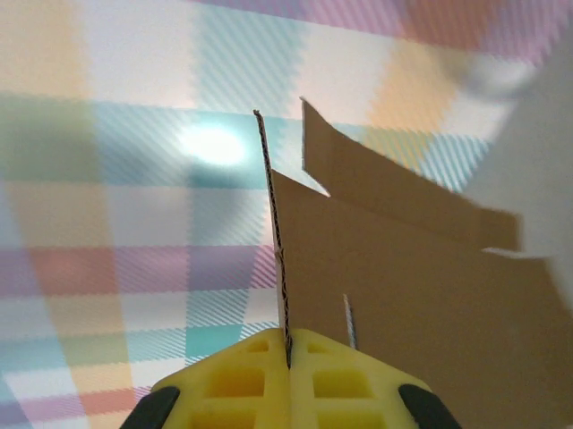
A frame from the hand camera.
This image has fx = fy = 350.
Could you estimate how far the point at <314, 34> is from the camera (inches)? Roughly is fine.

Roughly 12 in from the viewpoint.

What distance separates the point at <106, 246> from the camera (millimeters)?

Roughly 402 mm.

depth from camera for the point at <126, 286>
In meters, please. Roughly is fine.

Estimated at 0.45 m.

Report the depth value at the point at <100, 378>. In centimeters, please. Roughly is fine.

I'd estimate 57 cm.

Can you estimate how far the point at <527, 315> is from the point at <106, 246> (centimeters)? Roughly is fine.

That's roughly 40 cm.

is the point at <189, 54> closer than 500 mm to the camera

yep

